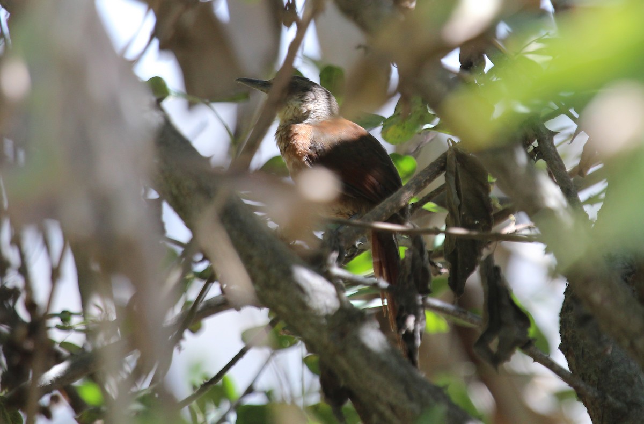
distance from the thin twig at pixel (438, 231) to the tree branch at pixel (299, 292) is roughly 0.087 m
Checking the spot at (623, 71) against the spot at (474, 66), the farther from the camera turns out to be the spot at (474, 66).
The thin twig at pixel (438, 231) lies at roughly 0.490 m from the camera.
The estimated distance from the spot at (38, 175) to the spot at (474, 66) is 0.265 m.
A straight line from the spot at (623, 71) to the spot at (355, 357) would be 0.192 m long.
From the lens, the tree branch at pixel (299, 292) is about 0.454 m away.
